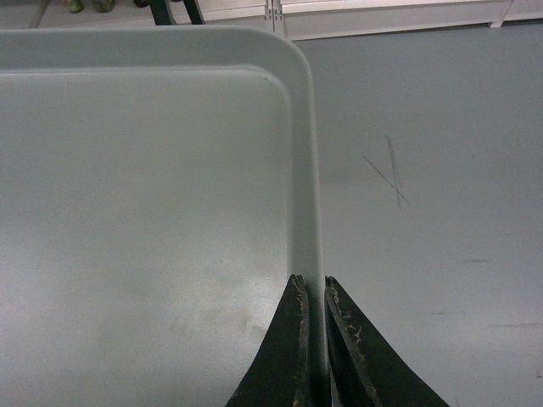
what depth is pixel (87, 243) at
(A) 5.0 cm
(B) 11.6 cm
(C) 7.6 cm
B
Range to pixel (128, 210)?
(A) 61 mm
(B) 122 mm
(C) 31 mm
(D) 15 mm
B
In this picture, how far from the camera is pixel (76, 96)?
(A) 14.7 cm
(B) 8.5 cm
A
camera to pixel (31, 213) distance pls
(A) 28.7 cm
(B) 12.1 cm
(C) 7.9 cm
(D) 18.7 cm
B
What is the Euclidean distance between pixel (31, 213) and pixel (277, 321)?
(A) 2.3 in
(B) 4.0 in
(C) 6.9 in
B
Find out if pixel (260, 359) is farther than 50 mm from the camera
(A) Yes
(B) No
A
